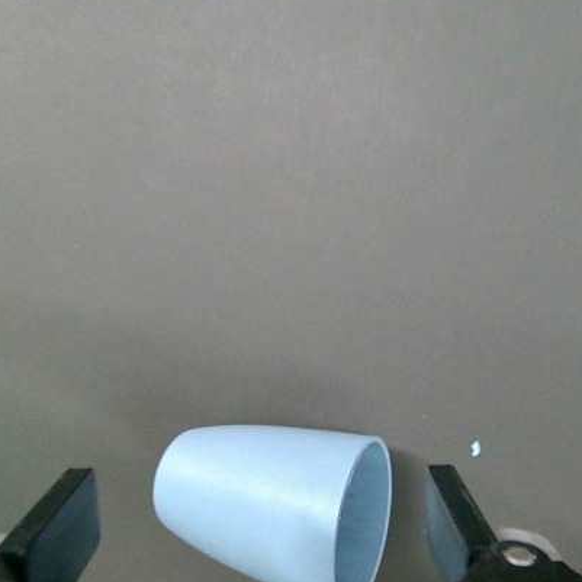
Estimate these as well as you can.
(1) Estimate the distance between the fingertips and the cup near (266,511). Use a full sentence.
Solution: The gap between the jaw tips and the cup near (266,511) is about 0.087 meters.
